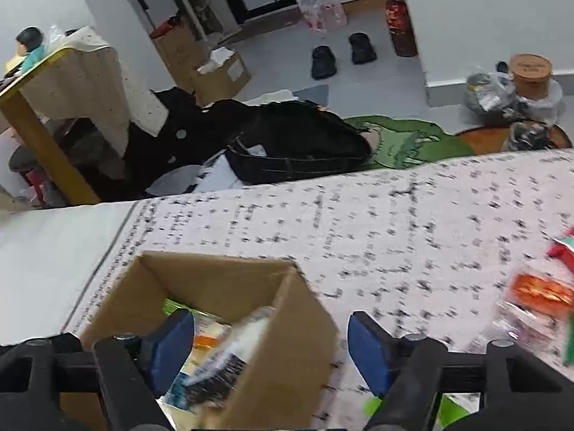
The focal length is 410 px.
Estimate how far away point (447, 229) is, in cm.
32.1
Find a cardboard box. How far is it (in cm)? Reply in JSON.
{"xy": [178, 46], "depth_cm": 182.1}
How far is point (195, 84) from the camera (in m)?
1.871
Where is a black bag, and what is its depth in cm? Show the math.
Pixel: (305, 140)
Edge pixels: (226, 149), (358, 132)
Size in pixels = sqrt((358 - 226)**2 + (149 - 132)**2) = 133 px
Real size ~ 38.1 cm
Depth = focal length * real size / size in pixels = 410 * 38.1 / 133 = 117.5 cm
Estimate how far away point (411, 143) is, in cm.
115.9
